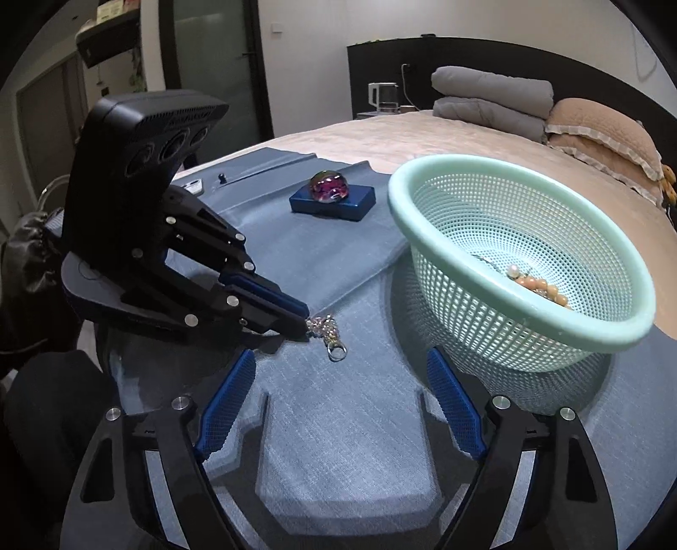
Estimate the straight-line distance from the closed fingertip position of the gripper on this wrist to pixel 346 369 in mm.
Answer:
22

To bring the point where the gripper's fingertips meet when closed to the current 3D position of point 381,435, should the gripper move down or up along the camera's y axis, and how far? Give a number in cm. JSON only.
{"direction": "down", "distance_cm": 4.1}

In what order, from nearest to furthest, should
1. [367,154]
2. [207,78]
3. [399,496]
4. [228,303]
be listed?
1. [399,496]
2. [228,303]
3. [367,154]
4. [207,78]

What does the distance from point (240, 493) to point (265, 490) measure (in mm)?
14

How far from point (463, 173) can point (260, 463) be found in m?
0.258

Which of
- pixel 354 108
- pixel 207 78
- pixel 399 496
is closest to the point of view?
pixel 399 496

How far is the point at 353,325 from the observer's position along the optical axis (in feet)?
0.550

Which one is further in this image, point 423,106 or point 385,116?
point 423,106

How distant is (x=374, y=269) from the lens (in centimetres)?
20.2

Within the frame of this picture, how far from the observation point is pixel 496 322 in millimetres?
99

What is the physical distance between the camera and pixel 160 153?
8.6 cm

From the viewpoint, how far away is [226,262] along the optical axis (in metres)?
0.154

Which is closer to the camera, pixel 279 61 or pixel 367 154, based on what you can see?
pixel 367 154

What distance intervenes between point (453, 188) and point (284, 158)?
38.8 centimetres

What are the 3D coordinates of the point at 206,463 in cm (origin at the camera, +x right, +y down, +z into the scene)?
(-7.1, 9.9, 10.2)

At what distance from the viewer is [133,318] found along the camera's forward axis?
3.46 inches

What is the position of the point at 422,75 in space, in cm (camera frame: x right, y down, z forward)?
(58.3, -141.1, 129.9)

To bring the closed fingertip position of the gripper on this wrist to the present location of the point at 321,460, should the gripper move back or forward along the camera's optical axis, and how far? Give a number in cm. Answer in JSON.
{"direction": "back", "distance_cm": 2.4}

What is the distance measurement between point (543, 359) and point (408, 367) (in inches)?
3.10

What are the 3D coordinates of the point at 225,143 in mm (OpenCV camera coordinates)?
(-754, -930, 1459)

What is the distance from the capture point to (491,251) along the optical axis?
0.207 metres

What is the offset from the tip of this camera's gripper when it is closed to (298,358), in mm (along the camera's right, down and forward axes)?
(-24, 10, 22)

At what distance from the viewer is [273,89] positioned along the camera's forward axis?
1437 millimetres

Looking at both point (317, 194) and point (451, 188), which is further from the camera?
point (317, 194)

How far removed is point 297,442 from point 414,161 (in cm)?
19.9

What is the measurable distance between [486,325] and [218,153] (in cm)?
183.6

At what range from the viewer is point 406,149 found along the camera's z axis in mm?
477
